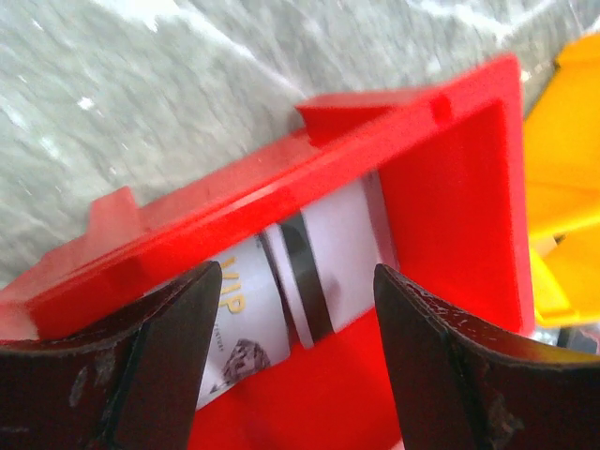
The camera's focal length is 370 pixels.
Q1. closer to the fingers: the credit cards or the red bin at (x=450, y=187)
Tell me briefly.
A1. Closest is the credit cards.

